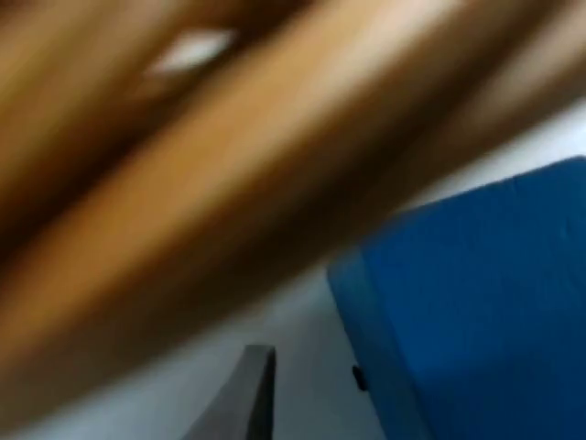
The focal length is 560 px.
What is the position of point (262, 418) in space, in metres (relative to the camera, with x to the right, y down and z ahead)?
(-0.005, 0.030, 0.091)

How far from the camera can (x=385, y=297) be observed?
0.330 ft

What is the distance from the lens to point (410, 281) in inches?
3.98

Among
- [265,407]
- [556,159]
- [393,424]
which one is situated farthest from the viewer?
[556,159]

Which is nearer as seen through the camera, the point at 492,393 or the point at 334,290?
the point at 492,393

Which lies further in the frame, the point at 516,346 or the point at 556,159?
the point at 556,159

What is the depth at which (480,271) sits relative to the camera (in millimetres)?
102

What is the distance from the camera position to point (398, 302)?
0.100 meters

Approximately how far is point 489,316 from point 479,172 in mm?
72

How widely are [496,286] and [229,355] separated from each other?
0.242ft

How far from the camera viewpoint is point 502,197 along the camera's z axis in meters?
0.106

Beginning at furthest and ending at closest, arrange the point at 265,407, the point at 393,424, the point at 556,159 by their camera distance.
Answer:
the point at 556,159, the point at 393,424, the point at 265,407

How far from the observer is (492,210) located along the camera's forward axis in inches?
4.14

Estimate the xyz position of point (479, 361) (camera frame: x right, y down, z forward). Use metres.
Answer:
(0.033, 0.022, 0.098)

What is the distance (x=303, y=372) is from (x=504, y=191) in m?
0.071

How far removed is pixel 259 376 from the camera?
0.327 feet

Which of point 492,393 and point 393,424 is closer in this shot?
point 492,393

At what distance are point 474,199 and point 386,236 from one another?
1.8 cm

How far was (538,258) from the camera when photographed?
10.3 centimetres

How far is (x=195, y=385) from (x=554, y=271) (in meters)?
0.090

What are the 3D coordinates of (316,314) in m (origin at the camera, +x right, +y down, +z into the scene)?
(0.007, 0.021, 0.151)

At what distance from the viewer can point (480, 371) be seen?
0.098m
